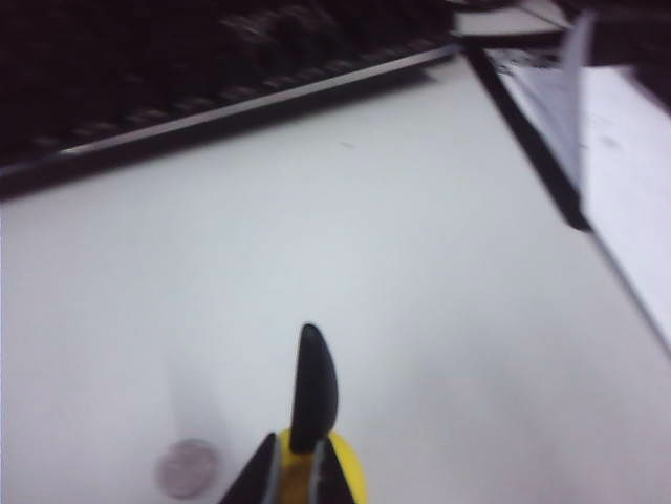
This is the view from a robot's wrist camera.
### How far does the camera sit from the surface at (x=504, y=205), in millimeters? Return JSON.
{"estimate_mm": 267}

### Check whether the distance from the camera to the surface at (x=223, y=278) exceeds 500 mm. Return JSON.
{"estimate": false}

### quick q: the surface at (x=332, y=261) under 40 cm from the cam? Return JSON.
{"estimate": true}

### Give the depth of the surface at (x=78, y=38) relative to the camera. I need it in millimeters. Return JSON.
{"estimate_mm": 235}

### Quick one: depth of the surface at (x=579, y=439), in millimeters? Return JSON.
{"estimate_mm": 188}

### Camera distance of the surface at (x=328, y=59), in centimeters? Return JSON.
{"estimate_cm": 27.1}

